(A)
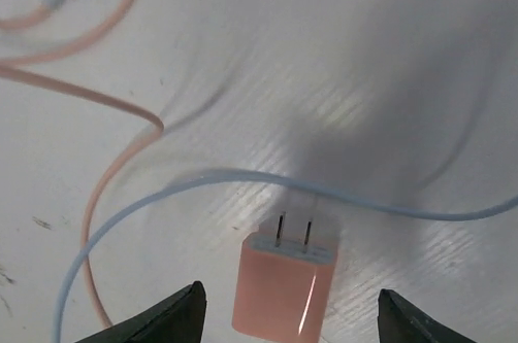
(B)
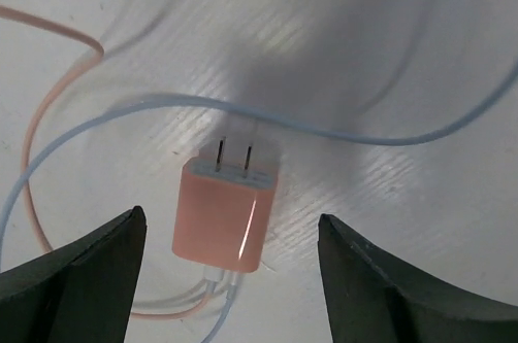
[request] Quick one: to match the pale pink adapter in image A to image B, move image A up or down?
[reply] up
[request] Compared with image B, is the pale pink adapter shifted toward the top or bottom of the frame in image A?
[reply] bottom
